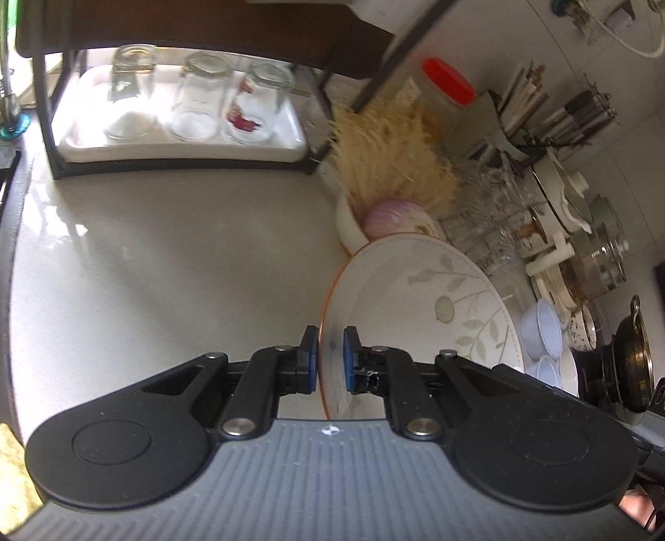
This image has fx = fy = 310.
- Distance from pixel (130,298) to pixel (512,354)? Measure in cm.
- 29.9 cm
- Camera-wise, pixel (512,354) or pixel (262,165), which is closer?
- Pixel (512,354)
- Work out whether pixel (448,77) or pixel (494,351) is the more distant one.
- Pixel (448,77)
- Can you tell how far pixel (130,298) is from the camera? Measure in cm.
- 20.5 cm
